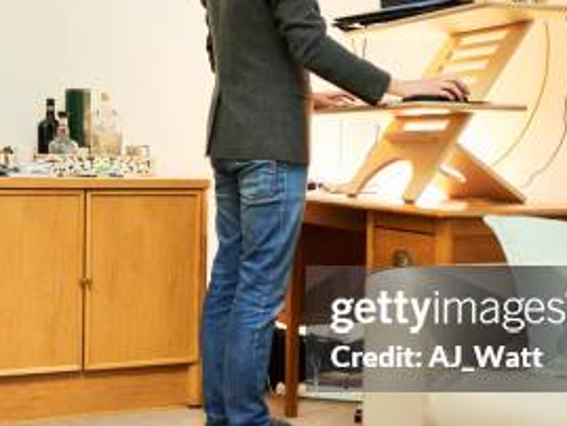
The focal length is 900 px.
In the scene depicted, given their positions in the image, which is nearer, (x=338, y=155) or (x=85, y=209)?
(x=85, y=209)

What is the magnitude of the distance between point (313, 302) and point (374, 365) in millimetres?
1631

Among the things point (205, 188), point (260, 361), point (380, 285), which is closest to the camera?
point (380, 285)

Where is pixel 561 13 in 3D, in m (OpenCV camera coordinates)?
(0.79, -0.57, 2.66)

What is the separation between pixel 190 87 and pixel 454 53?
43.5 inches

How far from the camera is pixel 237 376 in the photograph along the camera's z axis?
8.00 feet

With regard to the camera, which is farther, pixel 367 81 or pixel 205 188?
pixel 205 188

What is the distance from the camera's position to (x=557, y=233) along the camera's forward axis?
2099mm

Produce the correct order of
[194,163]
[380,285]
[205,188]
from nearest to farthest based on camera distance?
[380,285], [205,188], [194,163]

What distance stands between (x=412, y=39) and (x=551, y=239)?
5.67 feet

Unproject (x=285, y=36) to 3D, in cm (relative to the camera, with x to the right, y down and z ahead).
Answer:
(0, -46, 235)

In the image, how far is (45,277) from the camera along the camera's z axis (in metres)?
2.81

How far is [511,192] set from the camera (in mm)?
2681

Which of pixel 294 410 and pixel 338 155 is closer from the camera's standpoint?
pixel 294 410

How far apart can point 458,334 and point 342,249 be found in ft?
4.31

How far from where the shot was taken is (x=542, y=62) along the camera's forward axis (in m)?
3.07

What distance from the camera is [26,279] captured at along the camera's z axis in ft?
9.13

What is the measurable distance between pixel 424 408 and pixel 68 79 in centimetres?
198

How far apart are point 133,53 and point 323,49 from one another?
4.38 feet

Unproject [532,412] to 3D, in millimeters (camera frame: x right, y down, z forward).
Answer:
(445, 359, 1702)

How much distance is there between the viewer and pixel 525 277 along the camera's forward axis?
6.75 ft

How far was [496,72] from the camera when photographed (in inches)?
105

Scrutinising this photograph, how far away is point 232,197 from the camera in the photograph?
2520 mm
